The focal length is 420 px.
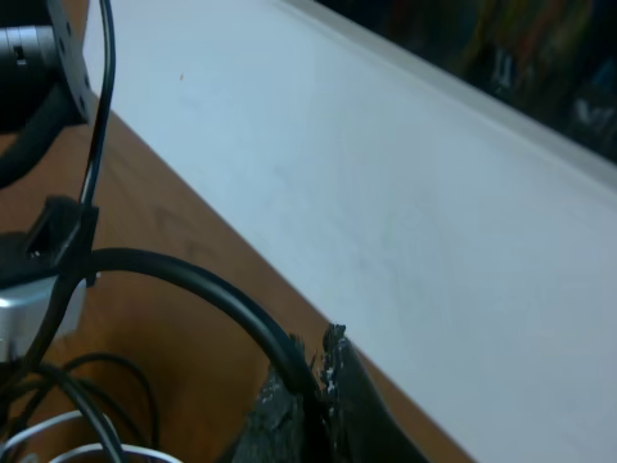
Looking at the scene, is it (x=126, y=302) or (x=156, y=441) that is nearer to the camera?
(x=156, y=441)

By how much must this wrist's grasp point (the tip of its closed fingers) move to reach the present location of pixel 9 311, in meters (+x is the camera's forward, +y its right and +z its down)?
(0.066, -0.116, -0.003)

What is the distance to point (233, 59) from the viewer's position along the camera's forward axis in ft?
2.234

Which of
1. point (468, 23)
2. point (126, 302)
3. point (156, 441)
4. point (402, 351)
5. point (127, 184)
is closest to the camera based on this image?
point (156, 441)

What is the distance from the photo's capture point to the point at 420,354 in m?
0.571

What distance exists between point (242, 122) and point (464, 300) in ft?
1.450

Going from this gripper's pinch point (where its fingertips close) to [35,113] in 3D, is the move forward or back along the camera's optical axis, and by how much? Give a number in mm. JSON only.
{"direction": "forward", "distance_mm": 91}

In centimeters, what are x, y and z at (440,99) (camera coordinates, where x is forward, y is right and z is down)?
(49.6, 15.8, -15.8)

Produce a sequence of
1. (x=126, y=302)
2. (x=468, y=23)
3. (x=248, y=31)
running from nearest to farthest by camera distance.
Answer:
(x=468, y=23) < (x=126, y=302) < (x=248, y=31)

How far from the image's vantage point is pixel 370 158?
56.3cm

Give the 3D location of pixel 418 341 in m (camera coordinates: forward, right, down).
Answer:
(0.570, 0.151, 0.150)

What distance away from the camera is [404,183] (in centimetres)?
54.0

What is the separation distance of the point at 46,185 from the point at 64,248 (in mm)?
542

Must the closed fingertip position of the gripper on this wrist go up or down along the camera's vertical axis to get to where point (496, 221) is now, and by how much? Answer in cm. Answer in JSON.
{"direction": "up", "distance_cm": 4.6}

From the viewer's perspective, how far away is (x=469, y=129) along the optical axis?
0.482 m

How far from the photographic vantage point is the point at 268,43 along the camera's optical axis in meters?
0.633

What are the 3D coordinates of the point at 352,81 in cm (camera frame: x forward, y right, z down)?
(55.8, 6.0, -20.1)

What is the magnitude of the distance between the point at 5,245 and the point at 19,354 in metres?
0.050

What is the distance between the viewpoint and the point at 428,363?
566 mm

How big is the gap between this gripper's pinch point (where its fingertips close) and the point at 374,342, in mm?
543

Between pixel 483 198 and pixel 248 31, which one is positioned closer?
pixel 483 198

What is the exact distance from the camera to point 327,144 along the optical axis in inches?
23.67

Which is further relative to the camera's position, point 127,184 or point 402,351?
point 127,184

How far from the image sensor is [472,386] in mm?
534

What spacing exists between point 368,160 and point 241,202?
26.3 centimetres

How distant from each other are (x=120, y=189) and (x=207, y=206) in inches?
5.86

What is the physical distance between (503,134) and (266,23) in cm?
38.5
